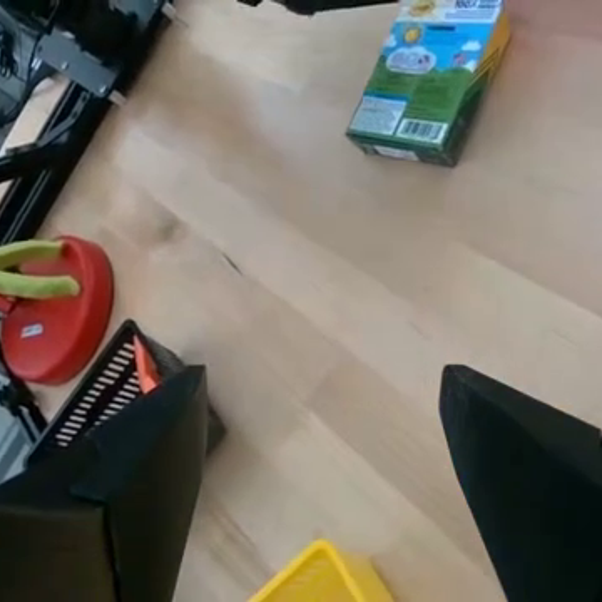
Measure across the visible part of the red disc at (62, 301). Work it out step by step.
Physical size ≈ 13.7 cm
Endpoints: (35, 381), (82, 242)
Apparent size = √((82 − 35)² + (381 − 242)²) = 147 px
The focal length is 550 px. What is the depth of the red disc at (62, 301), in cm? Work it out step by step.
Depth = focal length × physical size / apparent size = 550 × 13.7 / 147 = 51.3 cm
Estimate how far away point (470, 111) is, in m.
0.339
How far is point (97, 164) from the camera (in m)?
0.582
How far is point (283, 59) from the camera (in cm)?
46.2
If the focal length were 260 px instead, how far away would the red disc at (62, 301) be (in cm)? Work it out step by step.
Depth = focal length × physical size / apparent size = 260 × 13.7 / 147 = 24.2 cm
